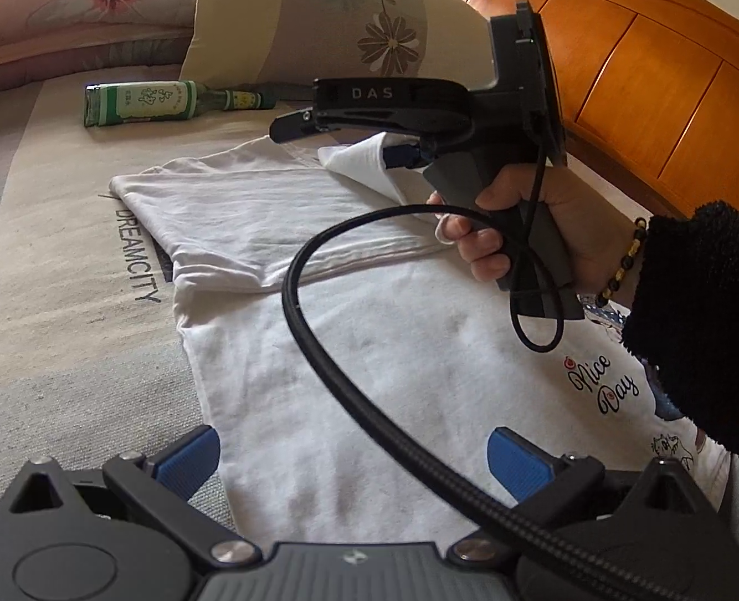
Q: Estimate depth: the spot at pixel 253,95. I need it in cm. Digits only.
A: 46.6
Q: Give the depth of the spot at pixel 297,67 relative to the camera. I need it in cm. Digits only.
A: 50.2
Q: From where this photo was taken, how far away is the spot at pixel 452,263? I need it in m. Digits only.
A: 0.321
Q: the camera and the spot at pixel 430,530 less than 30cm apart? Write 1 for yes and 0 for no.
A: 1
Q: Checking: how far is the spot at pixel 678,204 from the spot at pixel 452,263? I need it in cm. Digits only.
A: 78.6
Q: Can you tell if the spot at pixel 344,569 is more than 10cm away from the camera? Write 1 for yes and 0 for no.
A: 0
